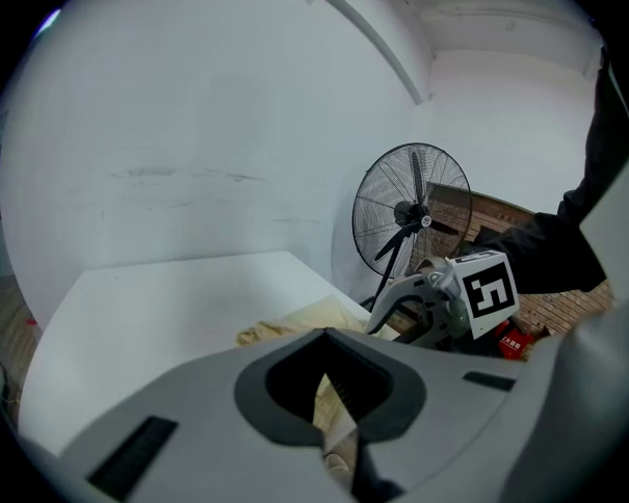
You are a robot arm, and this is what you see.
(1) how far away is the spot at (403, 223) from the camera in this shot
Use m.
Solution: 0.778 m
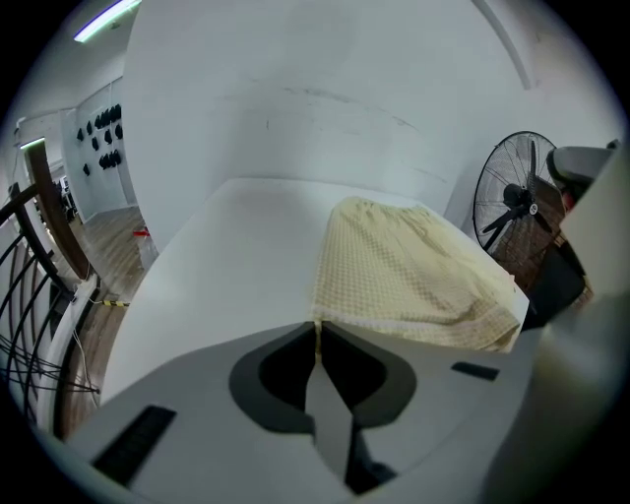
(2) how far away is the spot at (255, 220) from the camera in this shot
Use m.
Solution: 0.253 m
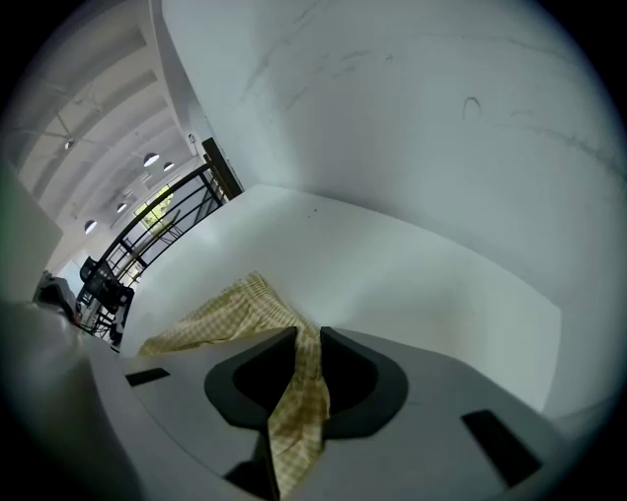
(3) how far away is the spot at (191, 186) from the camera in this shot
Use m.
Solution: 2.566 m
